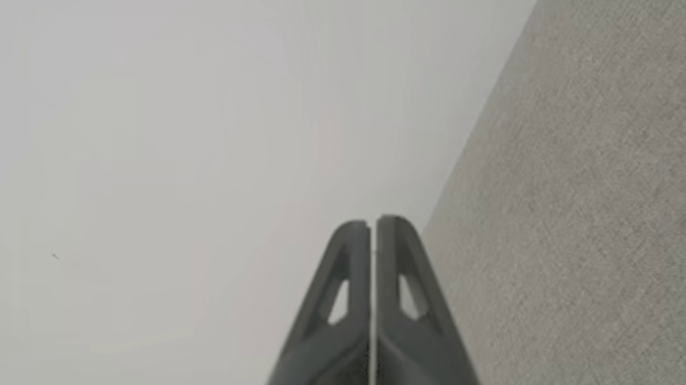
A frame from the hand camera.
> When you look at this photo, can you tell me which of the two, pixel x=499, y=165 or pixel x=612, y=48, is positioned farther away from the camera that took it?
Pixel x=499, y=165 is farther.
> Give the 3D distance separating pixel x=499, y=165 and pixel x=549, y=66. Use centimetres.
About 6.4 cm, straight-line.
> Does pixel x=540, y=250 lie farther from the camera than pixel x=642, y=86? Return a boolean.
true
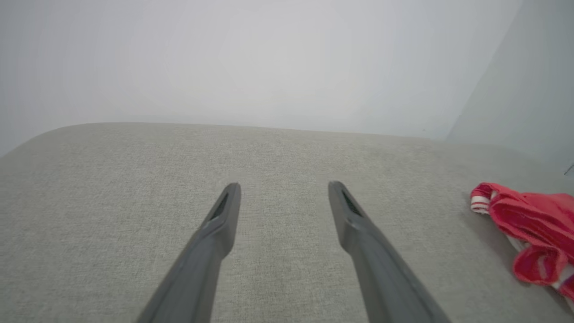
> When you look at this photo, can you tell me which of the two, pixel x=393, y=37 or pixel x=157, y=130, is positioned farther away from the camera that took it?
Pixel x=393, y=37 is farther.
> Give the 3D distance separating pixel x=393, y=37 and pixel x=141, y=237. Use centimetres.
About 63.0 cm, straight-line.
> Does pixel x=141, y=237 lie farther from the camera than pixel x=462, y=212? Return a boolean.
false
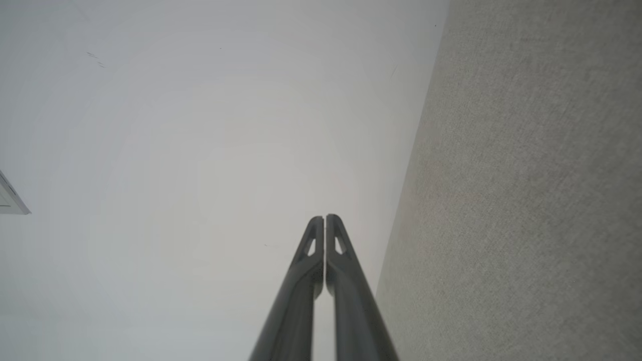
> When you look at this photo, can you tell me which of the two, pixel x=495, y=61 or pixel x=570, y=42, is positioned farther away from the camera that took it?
Pixel x=495, y=61 is farther.
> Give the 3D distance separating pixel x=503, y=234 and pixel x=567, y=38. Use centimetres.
About 13.2 cm, straight-line.
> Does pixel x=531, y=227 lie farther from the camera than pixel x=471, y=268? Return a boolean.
false
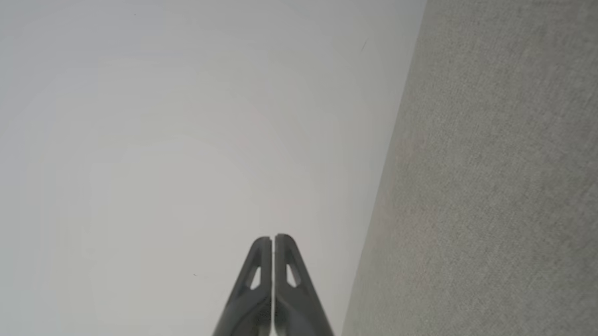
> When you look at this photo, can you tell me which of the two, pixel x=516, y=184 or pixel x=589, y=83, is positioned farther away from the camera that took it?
Pixel x=516, y=184 is farther.
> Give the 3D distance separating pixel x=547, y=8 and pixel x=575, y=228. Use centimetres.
About 11.2 cm, straight-line.
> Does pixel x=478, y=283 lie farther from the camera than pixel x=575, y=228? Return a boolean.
true
